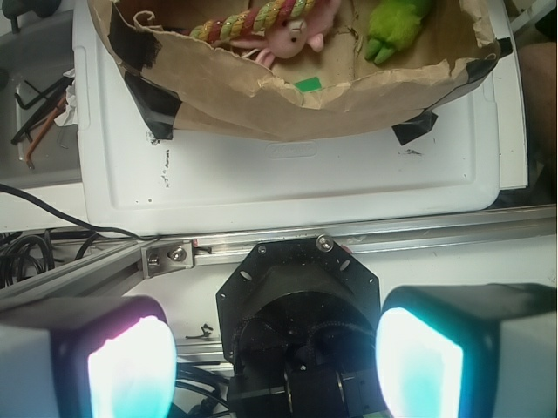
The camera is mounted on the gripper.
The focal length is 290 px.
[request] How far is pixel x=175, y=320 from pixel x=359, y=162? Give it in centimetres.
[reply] roughly 23.6 centimetres
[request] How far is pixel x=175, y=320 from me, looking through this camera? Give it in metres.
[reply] roughly 0.275 metres
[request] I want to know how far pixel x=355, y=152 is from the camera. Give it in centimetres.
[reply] roughly 28.0 centimetres
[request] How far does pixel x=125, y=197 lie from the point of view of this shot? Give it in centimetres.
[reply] roughly 27.6 centimetres
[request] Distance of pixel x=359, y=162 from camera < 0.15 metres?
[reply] no
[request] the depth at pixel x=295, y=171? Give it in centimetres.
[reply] roughly 27.9 centimetres
